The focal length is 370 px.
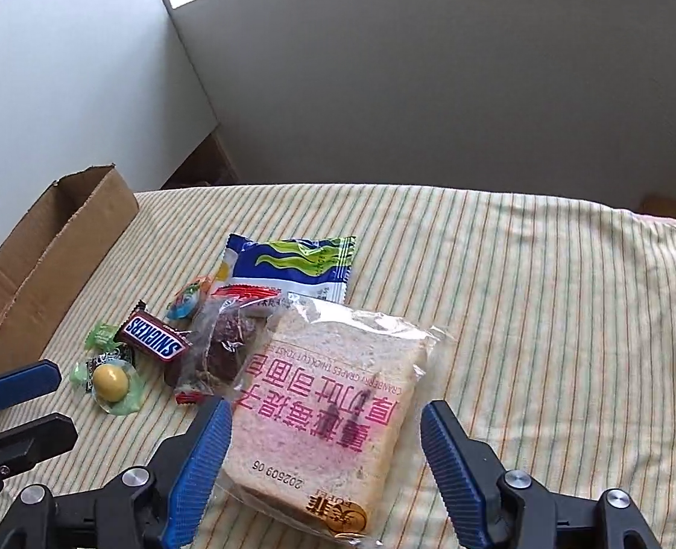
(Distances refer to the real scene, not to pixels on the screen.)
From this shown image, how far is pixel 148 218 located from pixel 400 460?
1.109ft

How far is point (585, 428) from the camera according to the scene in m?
0.150

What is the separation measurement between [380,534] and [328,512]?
3.9 centimetres

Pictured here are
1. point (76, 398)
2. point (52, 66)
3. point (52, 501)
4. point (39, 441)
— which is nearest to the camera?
point (52, 501)

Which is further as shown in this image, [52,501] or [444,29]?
[444,29]

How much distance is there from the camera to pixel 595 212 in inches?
9.08

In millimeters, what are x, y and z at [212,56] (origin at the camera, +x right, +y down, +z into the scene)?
(-257, -469, 658)

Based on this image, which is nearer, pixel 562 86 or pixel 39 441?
pixel 39 441

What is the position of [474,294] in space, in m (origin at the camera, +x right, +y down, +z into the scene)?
(0.084, 0.011, 0.218)

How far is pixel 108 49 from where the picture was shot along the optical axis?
48.2 centimetres

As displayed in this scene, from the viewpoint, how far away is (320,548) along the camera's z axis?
0.141m

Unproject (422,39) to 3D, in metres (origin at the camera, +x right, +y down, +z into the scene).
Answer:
(0.146, -0.405, 0.534)

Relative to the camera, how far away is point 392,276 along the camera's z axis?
241 mm

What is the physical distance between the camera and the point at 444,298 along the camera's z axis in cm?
22.1

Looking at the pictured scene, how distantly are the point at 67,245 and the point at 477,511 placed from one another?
0.372 m

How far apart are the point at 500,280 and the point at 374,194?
0.126 metres

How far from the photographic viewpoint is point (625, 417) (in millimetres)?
145

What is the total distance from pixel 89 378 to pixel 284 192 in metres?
0.228

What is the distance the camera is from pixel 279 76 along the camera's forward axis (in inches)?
26.35

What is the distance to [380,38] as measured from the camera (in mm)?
555

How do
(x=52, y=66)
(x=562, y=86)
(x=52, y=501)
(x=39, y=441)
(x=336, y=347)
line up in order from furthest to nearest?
(x=562, y=86)
(x=52, y=66)
(x=336, y=347)
(x=39, y=441)
(x=52, y=501)

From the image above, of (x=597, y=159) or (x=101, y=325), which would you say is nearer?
(x=101, y=325)

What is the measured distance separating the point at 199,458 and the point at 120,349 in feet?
0.703
